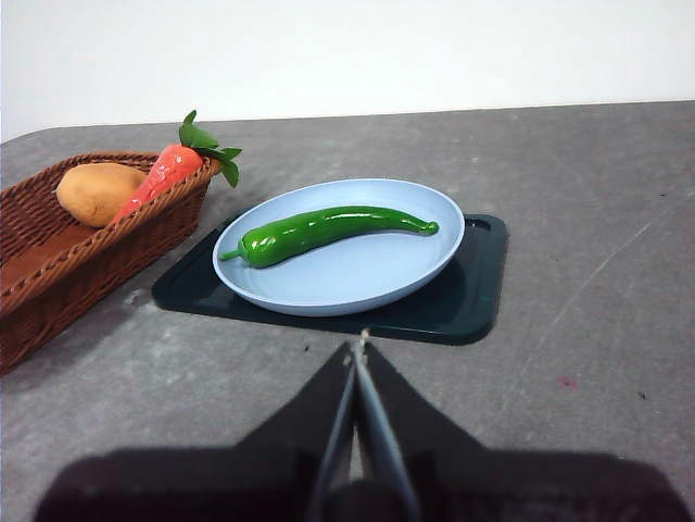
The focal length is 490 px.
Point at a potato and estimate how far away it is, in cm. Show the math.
Position in the image: (92, 190)
Endpoints: (72, 214), (116, 163)
Span in the image = sqrt((116 - 72)**2 + (214 - 163)**2) = 67 px
Physical span ~ 6.1 cm
Depth = focal length * physical span / span in the image = 490 * 6.1 / 67 = 44.6 cm
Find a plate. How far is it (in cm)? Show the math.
Position in the image: (363, 272)
Endpoints: (214, 267), (463, 228)
Span in the image = sqrt((463 - 214)**2 + (267 - 228)**2) = 252 px
Physical span ~ 18.8 cm
Depth = focal length * physical span / span in the image = 490 * 18.8 / 252 = 36.6 cm
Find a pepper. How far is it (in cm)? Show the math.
Position in the image: (266, 245)
Endpoints: (235, 249), (410, 215)
Span in the image = sqrt((410 - 235)**2 + (249 - 215)**2) = 178 px
Physical span ~ 14.6 cm
Depth = focal length * physical span / span in the image = 490 * 14.6 / 178 = 40.2 cm
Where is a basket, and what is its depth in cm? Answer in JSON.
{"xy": [61, 265], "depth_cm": 33.2}
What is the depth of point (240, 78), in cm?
76.5
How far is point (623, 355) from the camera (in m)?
0.285
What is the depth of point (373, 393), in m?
0.099
